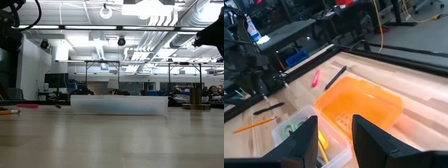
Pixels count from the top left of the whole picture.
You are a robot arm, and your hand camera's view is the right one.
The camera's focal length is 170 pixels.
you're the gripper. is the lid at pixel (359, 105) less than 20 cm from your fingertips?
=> Nope
